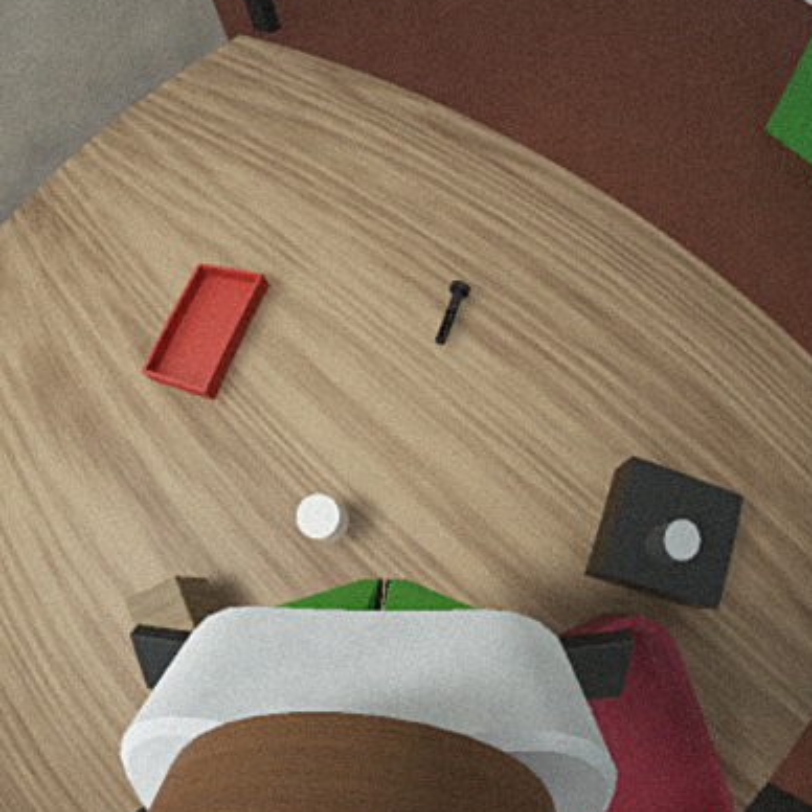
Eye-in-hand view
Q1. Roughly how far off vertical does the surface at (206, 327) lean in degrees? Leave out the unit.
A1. 90

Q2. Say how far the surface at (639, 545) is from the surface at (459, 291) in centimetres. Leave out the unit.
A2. 15.9

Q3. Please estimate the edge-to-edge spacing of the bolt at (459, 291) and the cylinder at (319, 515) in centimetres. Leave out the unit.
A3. 9.7

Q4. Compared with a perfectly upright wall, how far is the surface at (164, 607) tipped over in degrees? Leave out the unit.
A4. 90

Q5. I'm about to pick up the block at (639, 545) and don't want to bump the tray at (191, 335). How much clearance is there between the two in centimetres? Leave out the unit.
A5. 21.5

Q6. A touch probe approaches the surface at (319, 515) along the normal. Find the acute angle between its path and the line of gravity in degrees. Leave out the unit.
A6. 0

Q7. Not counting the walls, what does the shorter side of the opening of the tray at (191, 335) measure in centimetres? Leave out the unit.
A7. 4.5

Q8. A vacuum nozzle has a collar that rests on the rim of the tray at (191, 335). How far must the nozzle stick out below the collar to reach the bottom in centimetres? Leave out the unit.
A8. 1.1

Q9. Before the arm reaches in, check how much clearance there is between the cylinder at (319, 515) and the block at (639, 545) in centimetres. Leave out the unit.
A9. 11.6

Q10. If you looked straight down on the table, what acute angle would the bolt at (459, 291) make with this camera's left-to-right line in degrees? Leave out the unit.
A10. 70

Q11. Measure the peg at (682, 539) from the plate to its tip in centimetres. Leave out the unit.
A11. 2.1

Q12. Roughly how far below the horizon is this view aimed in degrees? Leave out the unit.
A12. 69

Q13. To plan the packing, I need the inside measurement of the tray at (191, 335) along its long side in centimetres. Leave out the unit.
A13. 7.4

